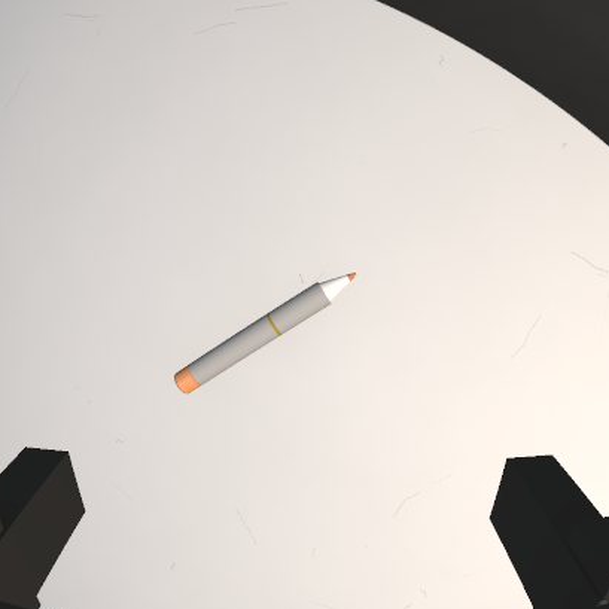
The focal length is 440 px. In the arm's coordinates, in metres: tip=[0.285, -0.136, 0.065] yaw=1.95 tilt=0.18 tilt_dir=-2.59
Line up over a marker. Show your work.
Marker: pixel (259, 332)
Spot straight below the gripper: (300, 380)
Offset right in the image ≈ -0.017 m
Offset up in the image ≈ 0.023 m
Image right, in the arm's axes = (cos(yaw), sin(yaw)) = (cos(1.95), sin(1.95)) = (-0.370, 0.929)
Image up, in the arm's axes = (-sin(yaw), cos(yaw)) = (-0.929, -0.370)
Move = offset right * image right + offset up * image up = -0.017 * (-0.370, 0.929) + 0.023 * (-0.929, -0.370) = (-0.015, -0.024) m
Target = tip + move = (0.285, -0.136) + (-0.015, -0.024) = (0.270, -0.160) m
Distance to move = sqrt((-0.015)^2 + (-0.024)^2) = 0.028 m
Lined up already (within 0.02 m)? 0.028 >= 0.02, so no
